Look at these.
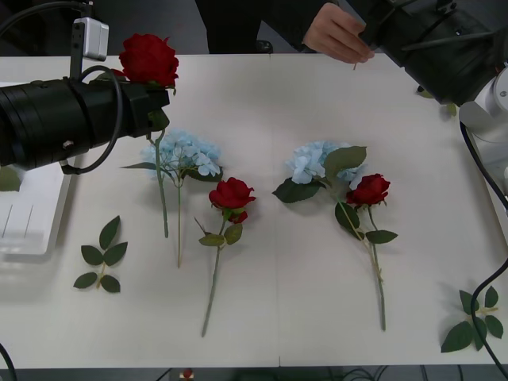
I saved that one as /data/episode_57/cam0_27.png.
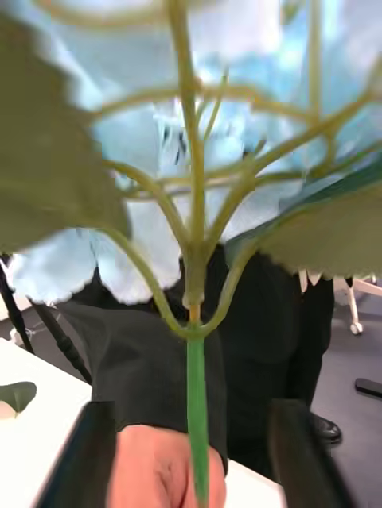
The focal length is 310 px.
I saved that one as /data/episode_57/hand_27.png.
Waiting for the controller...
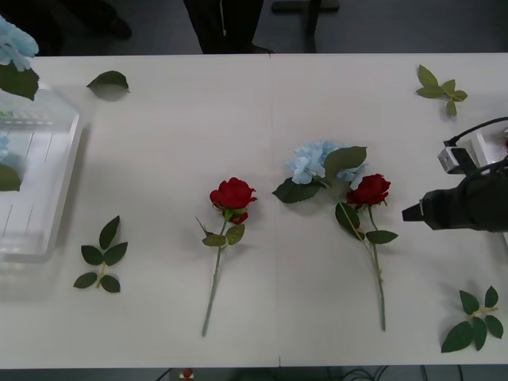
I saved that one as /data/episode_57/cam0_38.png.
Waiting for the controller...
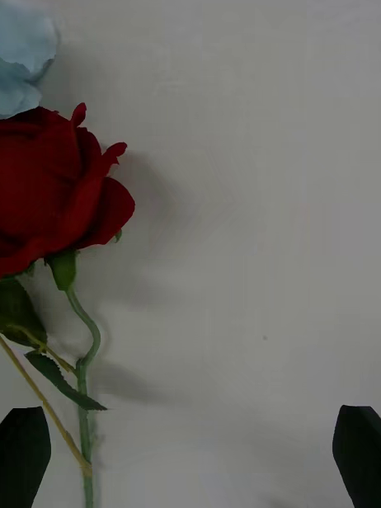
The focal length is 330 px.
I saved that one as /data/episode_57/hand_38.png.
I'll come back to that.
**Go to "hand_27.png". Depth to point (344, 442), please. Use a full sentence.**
The distance from the camera to point (344, 442) is 117.8 centimeters.

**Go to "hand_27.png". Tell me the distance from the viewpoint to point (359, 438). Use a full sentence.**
From the lens, point (359, 438) is about 118.8 centimeters away.

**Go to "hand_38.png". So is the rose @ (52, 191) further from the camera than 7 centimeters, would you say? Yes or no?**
yes

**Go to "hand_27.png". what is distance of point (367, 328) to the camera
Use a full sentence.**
In camera coordinates, point (367, 328) has a depth of 176.6 centimeters.

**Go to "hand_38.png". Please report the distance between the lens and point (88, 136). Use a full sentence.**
The camera sees point (88, 136) at a depth of 14.8 centimeters.

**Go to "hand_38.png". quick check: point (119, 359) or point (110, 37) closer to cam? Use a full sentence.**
Between point (110, 37) and point (119, 359), the nearer to the camera turns out to be point (110, 37).

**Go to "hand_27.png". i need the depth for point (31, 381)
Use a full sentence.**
The z-distance from the camera to point (31, 381) is 62.9 centimeters.

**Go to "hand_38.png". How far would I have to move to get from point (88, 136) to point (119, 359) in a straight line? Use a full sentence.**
Point (88, 136) and point (119, 359) are 13.0 centimeters apart.

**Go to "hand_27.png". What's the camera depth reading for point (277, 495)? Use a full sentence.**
The distance from the camera to point (277, 495) comes out to 38.2 centimeters.

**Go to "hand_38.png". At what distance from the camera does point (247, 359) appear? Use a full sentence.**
The distance from the camera to point (247, 359) comes out to 18.5 centimeters.

